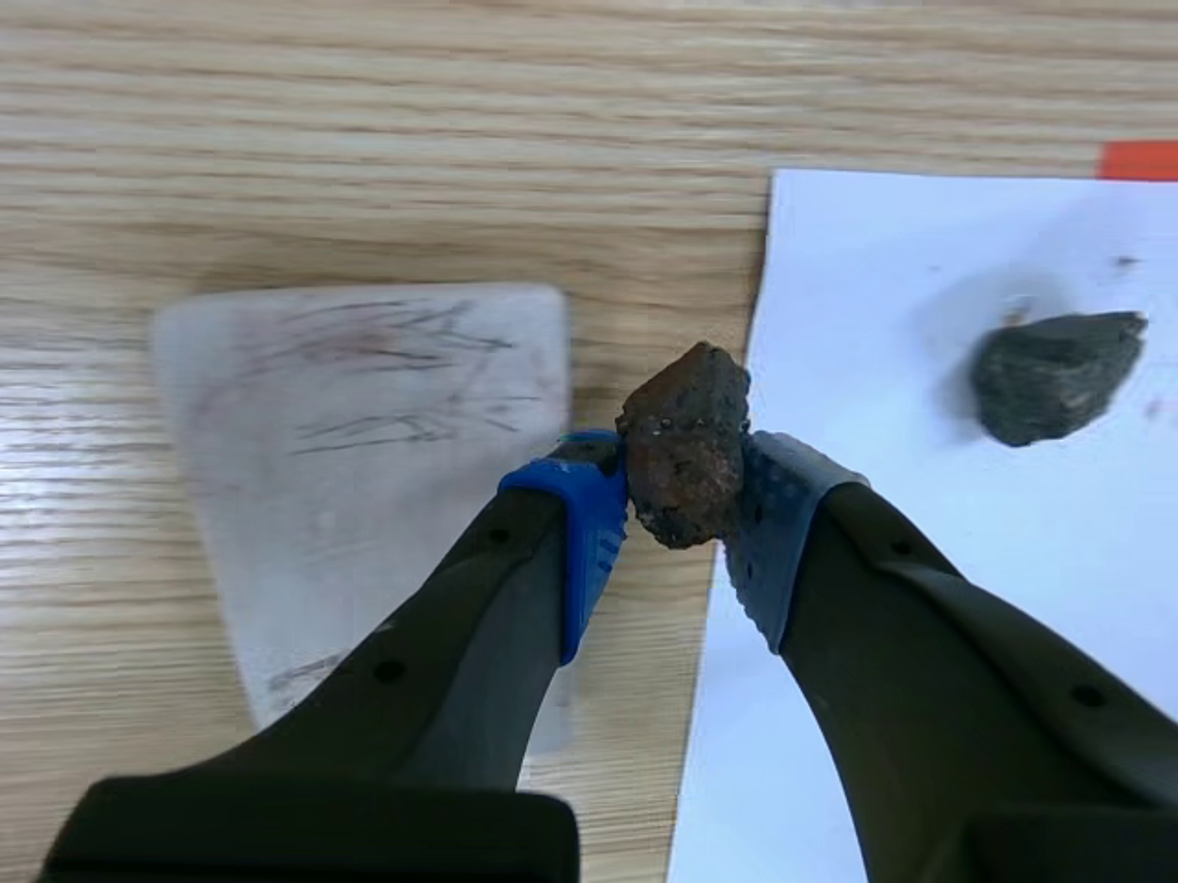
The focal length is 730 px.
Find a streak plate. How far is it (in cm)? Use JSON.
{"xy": [370, 479], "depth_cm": 11.8}
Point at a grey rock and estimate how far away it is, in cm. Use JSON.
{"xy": [1053, 374], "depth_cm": 12.4}
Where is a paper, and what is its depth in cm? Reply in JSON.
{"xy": [1059, 561], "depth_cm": 16.4}
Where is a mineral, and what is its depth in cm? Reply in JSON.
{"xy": [685, 442], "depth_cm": 13.0}
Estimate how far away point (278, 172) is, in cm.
10.6
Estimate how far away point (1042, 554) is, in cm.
16.2
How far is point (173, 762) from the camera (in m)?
0.157
